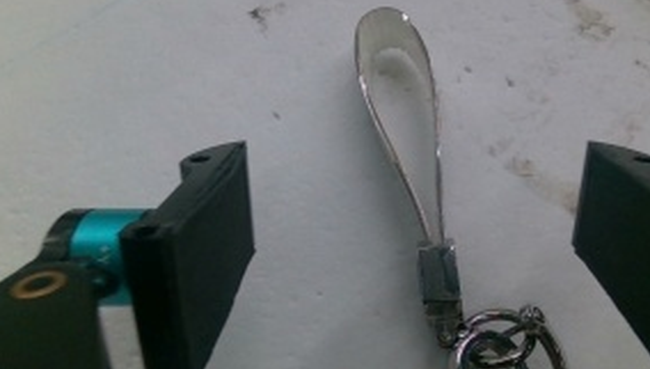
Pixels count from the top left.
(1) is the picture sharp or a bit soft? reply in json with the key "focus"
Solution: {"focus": "a bit soft"}
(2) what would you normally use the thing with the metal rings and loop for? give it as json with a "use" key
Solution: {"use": "holding keys together"}
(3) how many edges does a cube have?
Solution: 12 edges
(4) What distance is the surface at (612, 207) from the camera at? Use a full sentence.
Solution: The surface at (612, 207) is at a depth of 8.6cm.
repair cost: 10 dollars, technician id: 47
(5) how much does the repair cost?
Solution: 10 dollars
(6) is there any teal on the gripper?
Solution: yes, there's a shiny teal part on the left side.
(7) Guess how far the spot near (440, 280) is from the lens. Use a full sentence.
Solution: The spot near (440, 280) has a depth from the camera of 11.1cm.
